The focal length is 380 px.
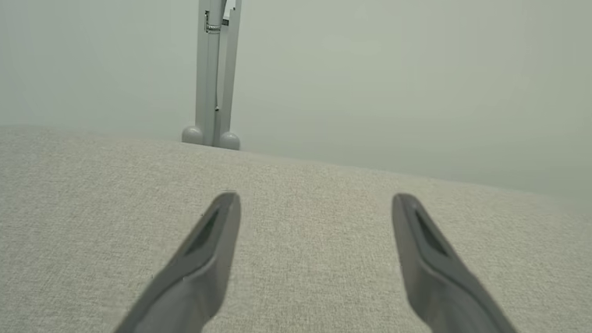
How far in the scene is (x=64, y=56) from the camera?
24.75 inches

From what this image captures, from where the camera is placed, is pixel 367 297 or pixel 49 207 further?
pixel 49 207

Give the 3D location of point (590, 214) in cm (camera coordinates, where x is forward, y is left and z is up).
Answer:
(41.6, -33.8, -5.5)

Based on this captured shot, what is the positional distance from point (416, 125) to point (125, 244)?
0.562 m

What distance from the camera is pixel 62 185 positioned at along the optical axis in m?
0.303

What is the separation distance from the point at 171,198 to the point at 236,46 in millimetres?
398

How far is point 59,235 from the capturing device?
0.252 metres

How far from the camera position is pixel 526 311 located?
25.1 centimetres

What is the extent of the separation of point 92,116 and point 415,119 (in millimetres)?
572

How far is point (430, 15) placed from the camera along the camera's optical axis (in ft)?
1.992

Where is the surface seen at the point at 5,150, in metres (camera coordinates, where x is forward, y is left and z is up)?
(0.345, 0.264, 0.014)

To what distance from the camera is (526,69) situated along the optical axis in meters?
0.637

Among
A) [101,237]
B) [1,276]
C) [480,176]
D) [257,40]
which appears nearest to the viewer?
[1,276]

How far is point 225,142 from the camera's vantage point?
705 millimetres

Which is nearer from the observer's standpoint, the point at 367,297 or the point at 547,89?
the point at 367,297

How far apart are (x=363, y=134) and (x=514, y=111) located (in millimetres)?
270

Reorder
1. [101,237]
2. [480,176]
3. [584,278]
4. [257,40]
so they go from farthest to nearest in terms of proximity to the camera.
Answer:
[480,176] > [257,40] > [584,278] > [101,237]

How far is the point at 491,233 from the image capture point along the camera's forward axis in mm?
334

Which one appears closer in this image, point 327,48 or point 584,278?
point 584,278

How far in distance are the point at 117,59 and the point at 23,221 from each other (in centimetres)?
44.0

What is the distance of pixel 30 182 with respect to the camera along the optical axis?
0.985 feet

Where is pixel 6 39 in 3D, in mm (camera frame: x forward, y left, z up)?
(617, 466, 206)

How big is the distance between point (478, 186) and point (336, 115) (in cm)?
30.4
